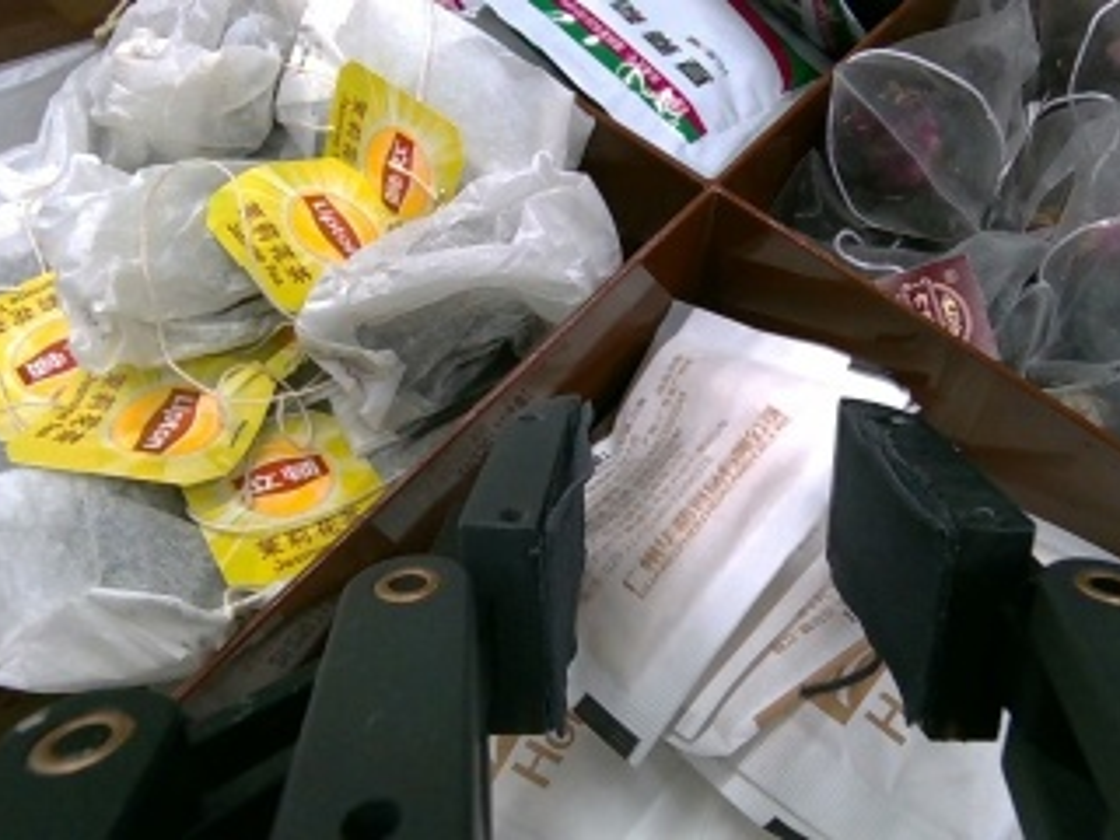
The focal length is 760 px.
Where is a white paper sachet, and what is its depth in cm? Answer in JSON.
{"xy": [708, 488], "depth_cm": 12.3}
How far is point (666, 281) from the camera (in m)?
0.133
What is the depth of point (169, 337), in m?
0.120
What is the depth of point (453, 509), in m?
0.103
